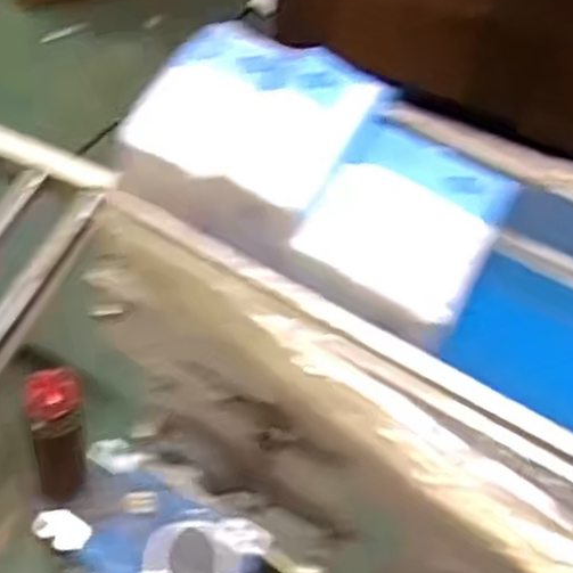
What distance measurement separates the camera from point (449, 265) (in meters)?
0.524

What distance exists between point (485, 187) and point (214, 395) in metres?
0.212

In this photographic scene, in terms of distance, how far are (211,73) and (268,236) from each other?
0.115 metres

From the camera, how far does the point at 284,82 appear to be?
0.553 m

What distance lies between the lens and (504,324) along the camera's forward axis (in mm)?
592

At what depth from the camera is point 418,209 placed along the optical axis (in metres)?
0.535

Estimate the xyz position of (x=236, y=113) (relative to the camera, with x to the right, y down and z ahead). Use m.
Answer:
(-0.030, -0.104, 0.537)

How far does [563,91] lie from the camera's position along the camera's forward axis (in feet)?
4.795

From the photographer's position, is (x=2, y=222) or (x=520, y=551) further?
(x=2, y=222)

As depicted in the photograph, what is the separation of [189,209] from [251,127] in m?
0.061

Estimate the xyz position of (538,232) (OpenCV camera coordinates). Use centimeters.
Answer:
(15.5, -3.4, 57.4)

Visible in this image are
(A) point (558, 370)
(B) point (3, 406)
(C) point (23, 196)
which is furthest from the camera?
(B) point (3, 406)

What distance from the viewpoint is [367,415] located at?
48.1 cm

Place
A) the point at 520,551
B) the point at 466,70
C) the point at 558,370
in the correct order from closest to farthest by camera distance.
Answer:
the point at 520,551 < the point at 558,370 < the point at 466,70

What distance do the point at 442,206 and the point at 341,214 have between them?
64mm

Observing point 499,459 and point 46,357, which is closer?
point 499,459

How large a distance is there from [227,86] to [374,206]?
11.7cm

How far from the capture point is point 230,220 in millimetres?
524

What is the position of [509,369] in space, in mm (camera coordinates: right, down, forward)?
(142, 52, 600)

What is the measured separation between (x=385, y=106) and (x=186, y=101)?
0.404ft

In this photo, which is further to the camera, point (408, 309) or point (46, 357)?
point (46, 357)

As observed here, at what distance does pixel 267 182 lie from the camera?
1.669 ft

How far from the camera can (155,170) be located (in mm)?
519
